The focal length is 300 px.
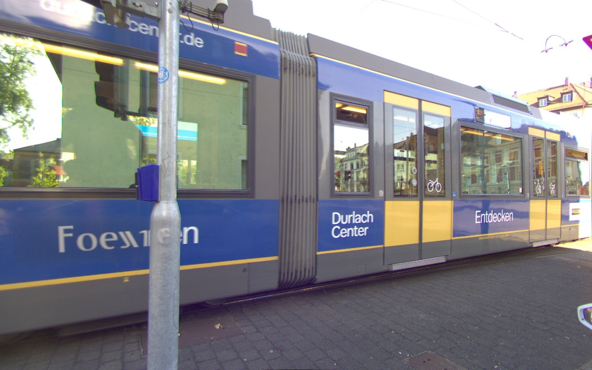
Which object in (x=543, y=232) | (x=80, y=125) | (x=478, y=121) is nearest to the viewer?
(x=80, y=125)

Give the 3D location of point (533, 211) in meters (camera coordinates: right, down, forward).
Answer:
(5.02, 0.51, 6.49)

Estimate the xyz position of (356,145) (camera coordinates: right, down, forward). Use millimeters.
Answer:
(759, -521, 3952)

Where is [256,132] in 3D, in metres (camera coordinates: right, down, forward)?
(-0.45, -0.57, 3.31)

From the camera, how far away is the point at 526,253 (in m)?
6.66

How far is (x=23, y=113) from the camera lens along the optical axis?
2.66 metres

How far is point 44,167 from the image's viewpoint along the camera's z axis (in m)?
2.65

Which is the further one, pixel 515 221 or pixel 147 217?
pixel 515 221

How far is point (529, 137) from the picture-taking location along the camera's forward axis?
655cm

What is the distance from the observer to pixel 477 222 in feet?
17.8

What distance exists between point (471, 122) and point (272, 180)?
4.01 meters

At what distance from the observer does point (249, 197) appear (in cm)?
324

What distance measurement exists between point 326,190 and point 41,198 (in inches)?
106

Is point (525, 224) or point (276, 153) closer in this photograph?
point (276, 153)

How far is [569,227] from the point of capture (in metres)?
7.55

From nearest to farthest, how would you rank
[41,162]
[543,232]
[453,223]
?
[41,162] < [453,223] < [543,232]

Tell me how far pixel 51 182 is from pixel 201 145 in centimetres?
137

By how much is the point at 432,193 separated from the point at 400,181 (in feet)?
2.46

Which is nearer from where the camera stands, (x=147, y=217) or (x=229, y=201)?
(x=147, y=217)

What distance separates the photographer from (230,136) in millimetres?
3099

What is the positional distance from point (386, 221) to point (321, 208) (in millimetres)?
1147

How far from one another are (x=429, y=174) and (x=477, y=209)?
142cm

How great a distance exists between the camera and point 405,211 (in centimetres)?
442
